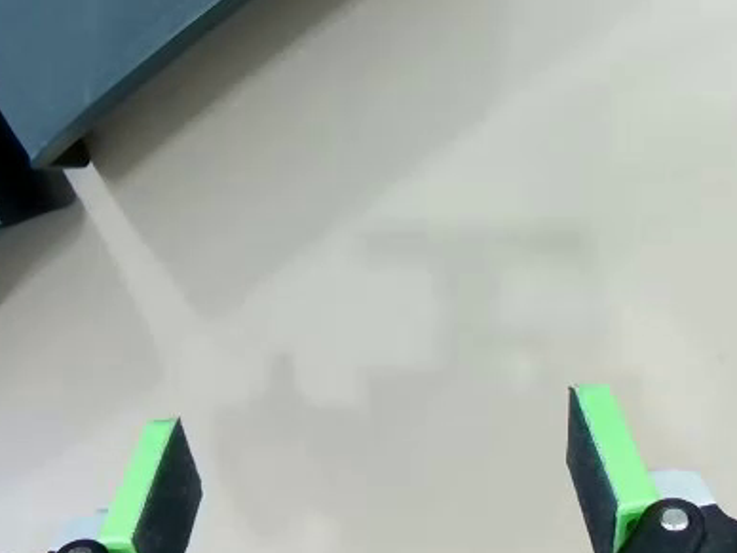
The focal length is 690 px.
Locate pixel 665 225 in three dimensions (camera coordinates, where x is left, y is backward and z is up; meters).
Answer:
(-0.107, -0.233, 0.017)

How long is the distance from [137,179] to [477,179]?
134mm

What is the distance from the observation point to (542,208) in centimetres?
24.0

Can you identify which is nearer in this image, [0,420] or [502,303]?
[502,303]

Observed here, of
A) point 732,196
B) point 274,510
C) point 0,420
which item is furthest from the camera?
point 0,420

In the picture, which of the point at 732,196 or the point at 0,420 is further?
the point at 0,420

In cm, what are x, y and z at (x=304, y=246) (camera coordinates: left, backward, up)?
(2.3, -25.3, 1.1)

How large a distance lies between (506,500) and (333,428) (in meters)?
0.069

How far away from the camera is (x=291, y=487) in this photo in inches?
9.93

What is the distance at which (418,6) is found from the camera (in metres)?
0.248

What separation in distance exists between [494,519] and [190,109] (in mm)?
195

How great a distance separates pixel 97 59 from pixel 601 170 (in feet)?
0.580

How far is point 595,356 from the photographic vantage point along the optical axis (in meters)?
0.236

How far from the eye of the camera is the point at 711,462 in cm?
22.8

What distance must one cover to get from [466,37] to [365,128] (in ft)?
0.169

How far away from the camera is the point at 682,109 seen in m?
0.232

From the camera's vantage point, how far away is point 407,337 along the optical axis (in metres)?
0.247

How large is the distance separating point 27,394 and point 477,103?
22.2 cm

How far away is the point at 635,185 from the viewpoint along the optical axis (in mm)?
235

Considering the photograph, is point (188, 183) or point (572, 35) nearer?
point (572, 35)

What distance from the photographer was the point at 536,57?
0.791ft

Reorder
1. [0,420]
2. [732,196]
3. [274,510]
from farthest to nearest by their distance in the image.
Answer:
1. [0,420]
2. [274,510]
3. [732,196]

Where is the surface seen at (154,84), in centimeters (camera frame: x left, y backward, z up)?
(8.7, -26.4, 7.7)
